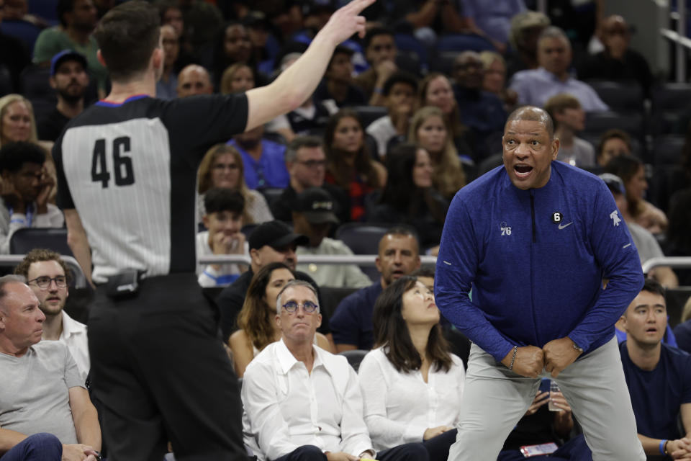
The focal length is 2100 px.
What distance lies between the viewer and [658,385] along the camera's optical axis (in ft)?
39.1

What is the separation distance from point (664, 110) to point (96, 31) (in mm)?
17015

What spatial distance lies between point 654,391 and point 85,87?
323 inches

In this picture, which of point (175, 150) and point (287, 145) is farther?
point (287, 145)

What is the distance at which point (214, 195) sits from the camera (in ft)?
50.9

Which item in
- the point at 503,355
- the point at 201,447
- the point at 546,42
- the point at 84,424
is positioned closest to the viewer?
the point at 201,447

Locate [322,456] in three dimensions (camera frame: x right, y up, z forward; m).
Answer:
(-0.12, -1.16, 10.78)

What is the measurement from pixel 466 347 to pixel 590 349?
13.0 feet

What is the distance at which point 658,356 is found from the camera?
12000 mm

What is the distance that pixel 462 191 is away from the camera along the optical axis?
913 centimetres

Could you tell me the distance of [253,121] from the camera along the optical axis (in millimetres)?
7035

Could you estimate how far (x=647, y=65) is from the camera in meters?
24.7

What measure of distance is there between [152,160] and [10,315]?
3783mm

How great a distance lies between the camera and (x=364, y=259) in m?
14.0

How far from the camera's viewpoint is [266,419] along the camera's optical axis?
11156 mm

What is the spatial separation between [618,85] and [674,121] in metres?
1.52

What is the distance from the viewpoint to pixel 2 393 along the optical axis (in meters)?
10.6

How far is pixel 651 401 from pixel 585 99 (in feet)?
37.5

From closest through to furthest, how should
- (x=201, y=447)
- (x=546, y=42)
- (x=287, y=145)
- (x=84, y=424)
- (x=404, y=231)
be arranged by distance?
(x=201, y=447) → (x=84, y=424) → (x=404, y=231) → (x=287, y=145) → (x=546, y=42)

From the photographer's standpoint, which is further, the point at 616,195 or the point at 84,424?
the point at 616,195

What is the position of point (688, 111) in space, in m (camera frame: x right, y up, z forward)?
(3.59, 1.25, 21.94)

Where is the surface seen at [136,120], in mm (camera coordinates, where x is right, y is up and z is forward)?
(-704, 370, 7059)
